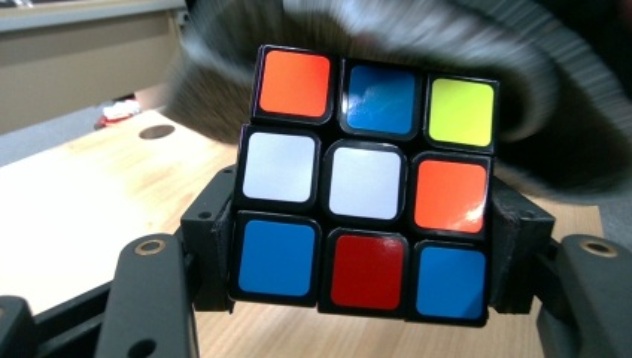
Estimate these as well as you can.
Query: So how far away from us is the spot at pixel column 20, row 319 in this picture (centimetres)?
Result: ~5.3 centimetres
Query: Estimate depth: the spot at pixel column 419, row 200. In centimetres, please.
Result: ~8.0 centimetres
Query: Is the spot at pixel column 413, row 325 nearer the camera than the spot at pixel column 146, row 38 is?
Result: Yes
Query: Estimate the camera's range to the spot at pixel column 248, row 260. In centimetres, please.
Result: ~7.9 centimetres
